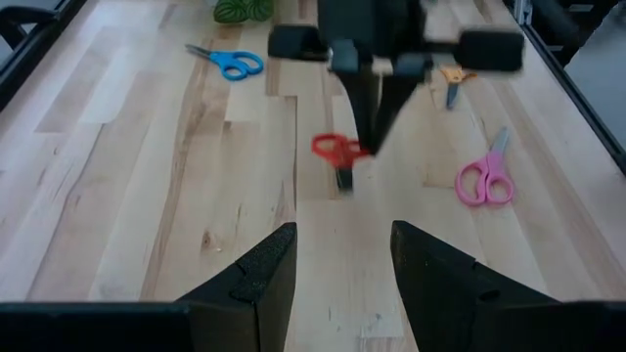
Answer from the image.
Q1. Sweeping sideways from the photo's centre, which direction gets you to the edge without ever passing the pink scissors at column 490, row 165, right or left?
A1. left

Q2. If the photo were rotated 90 degrees clockwise, would the blue scissors at column 227, row 60 appear below or above the pink scissors at column 490, row 165?
A2. above

